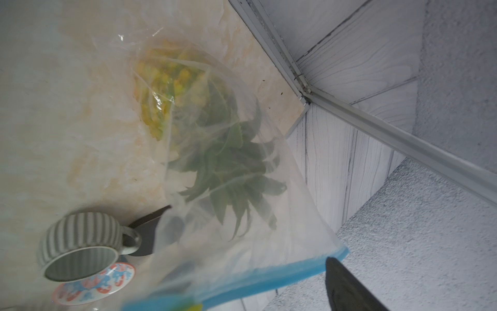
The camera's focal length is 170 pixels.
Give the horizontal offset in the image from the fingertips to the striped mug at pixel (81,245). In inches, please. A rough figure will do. left by 10 in
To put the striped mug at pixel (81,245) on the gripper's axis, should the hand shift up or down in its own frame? down
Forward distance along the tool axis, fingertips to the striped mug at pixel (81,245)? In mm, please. 118 mm
